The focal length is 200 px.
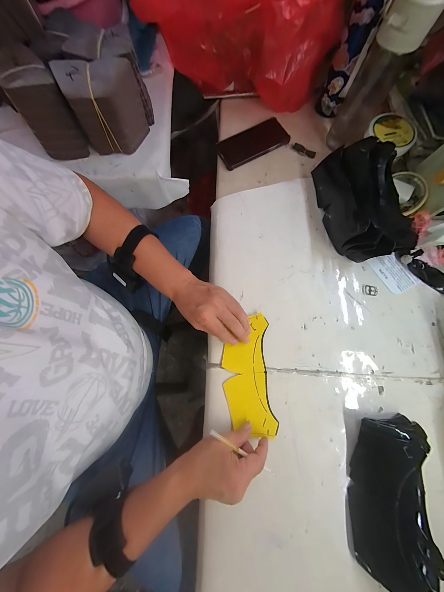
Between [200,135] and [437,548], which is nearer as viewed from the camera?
[437,548]

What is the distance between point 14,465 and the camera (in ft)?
0.652

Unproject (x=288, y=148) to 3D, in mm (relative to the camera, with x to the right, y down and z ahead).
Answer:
(168, -373, 502)

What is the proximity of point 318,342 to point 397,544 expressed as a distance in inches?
11.24

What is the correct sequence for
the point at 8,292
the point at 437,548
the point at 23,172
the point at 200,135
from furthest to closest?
1. the point at 200,135
2. the point at 437,548
3. the point at 23,172
4. the point at 8,292

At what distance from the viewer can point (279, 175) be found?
478 millimetres

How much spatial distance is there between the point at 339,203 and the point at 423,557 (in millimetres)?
575

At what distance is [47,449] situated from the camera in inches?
9.57

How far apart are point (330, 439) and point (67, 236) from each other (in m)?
0.510

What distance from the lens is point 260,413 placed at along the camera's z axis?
13.65 inches

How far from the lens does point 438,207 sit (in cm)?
38.3

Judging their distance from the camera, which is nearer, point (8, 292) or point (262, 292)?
point (8, 292)

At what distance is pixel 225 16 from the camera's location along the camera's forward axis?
41.2 centimetres

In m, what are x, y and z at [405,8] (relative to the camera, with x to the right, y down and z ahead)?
(0.261, -0.410, 0.283)

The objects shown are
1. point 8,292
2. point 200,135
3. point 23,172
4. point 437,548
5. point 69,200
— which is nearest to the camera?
point 8,292

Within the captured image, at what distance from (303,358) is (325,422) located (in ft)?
0.356

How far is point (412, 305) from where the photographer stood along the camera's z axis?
384 millimetres

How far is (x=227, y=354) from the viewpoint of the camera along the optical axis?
36.8cm

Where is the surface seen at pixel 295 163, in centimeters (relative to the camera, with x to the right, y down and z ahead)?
(18.1, -32.4, 48.7)

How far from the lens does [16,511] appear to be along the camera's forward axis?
0.671 feet

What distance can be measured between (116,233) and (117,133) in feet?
0.784

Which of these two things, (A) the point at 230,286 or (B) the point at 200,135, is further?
(B) the point at 200,135

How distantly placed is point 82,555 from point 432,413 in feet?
1.801
